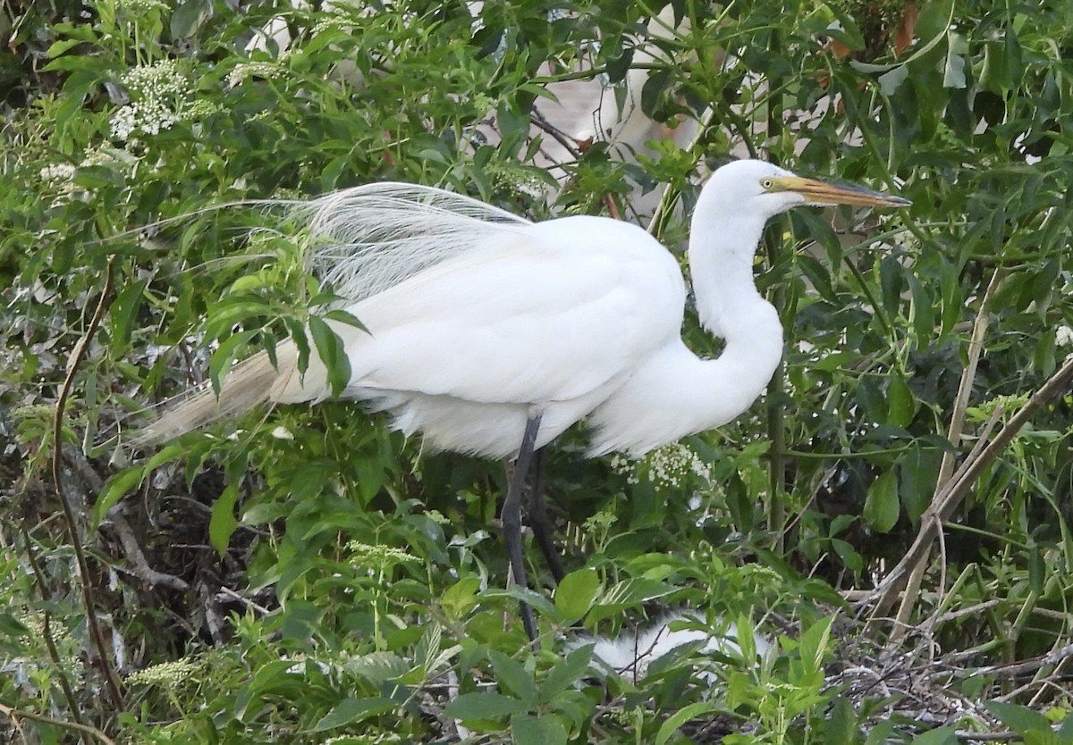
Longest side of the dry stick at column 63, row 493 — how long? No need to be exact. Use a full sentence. The span of the dry stick at column 63, row 493 along its longest direction is 0.4m.
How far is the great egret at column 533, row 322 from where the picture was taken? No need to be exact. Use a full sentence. In this image, the depth of the great egret at column 533, row 322 is roughly 2.1m.
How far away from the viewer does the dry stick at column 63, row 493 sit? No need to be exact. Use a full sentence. The dry stick at column 63, row 493 is at a depth of 2.1m.
